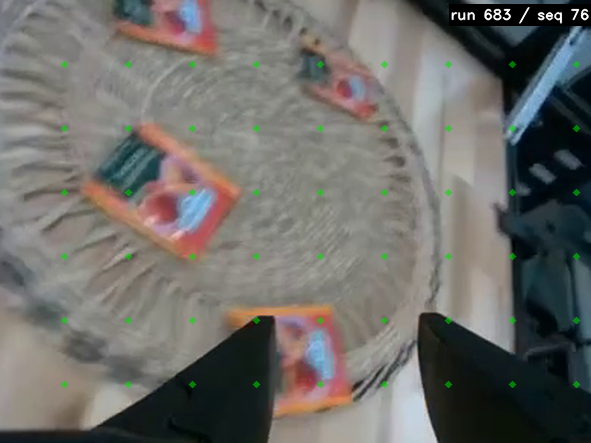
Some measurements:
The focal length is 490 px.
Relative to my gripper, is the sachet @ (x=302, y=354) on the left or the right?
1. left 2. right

1

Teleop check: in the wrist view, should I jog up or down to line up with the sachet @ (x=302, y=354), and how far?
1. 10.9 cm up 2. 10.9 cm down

2

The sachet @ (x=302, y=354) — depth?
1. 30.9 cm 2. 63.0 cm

1

